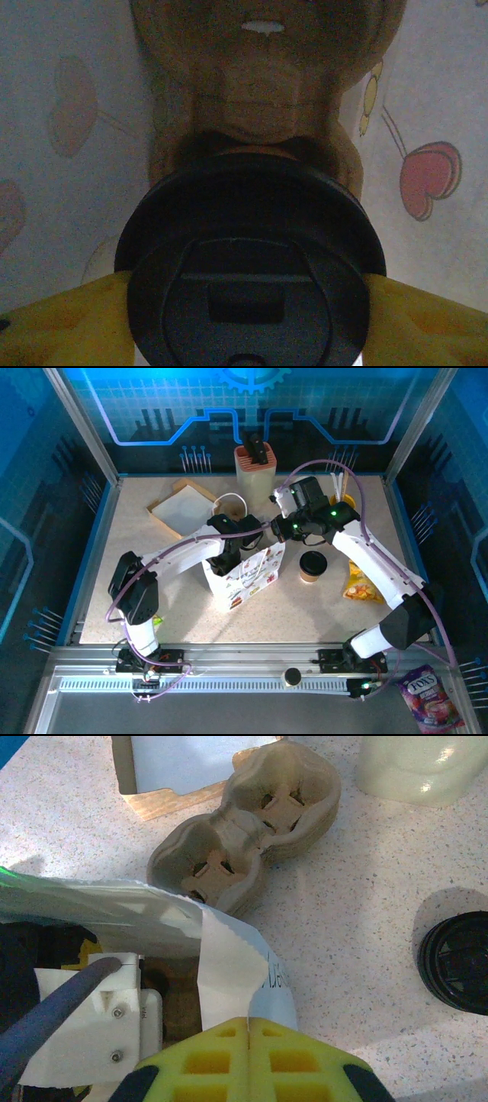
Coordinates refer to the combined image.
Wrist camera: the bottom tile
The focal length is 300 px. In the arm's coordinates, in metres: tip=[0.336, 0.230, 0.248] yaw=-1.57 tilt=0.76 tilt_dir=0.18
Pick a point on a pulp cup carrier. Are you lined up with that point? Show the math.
Pulp cup carrier: pixel (248, 839)
Where the gripper would land if it went straight down: (287, 1016)
Error right in the image ≈ -0.025 m
Error up in the image ≈ 0.165 m
Image right, in the arm's axes = (cos(yaw), sin(yaw)) = (cos(-1.57), sin(-1.57)) = (0.001, -1.000)
Image up, in the arm's axes = (-sin(yaw), cos(yaw)) = (1.000, 0.001)
Move = error right × image right + error up × image up = -0.025 × (0.001, -1.000) + 0.165 × (1.000, 0.001) = (0.165, 0.025) m
Target = tip + move = (0.336, 0.230) + (0.165, 0.025) = (0.501, 0.255) m
Length of the move = √(0.165² + 0.025²) = 0.167 m
Lined up (within 0.02 m)? 0.167 ≥ 0.02, so no
